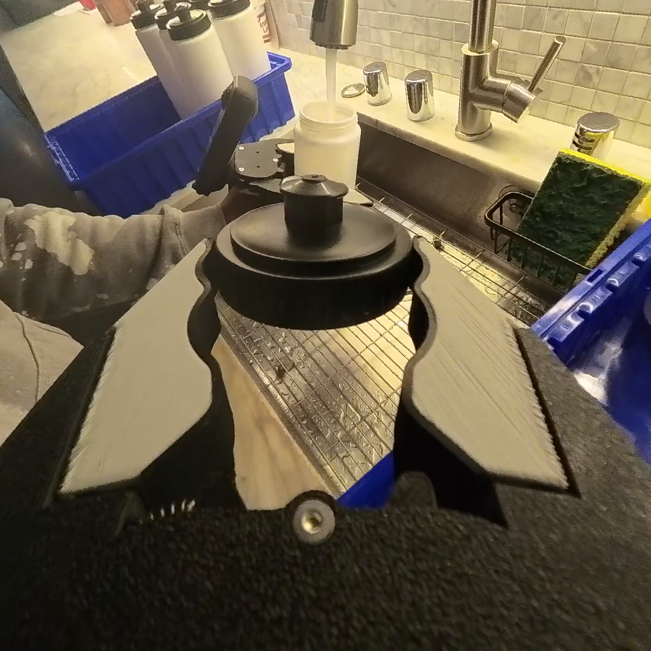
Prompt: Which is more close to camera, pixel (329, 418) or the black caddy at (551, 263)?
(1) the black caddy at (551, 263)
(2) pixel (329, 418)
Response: (1)

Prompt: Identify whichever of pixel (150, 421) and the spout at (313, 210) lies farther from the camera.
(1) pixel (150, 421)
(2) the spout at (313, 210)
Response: (2)

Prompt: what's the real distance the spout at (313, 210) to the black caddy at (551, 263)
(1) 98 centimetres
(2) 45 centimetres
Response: (2)

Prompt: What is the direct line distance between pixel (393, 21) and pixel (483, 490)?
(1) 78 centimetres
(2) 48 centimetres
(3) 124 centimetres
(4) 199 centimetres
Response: (1)

